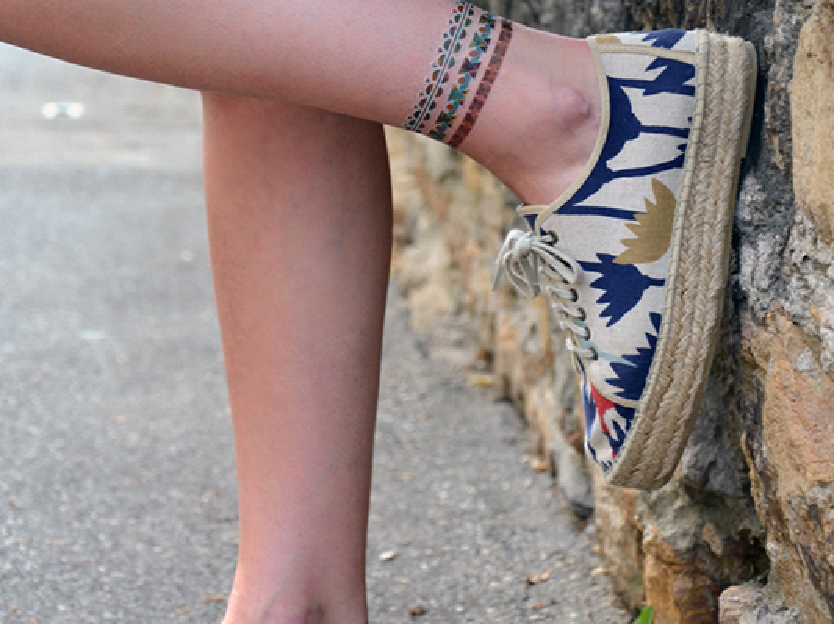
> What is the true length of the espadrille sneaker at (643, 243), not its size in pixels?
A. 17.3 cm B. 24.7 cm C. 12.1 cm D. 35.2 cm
B. 24.7 cm
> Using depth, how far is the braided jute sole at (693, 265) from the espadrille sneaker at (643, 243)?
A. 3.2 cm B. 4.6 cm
A. 3.2 cm
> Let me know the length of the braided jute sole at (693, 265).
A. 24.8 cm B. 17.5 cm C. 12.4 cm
A. 24.8 cm
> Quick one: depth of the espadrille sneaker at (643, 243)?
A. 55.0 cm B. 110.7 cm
B. 110.7 cm
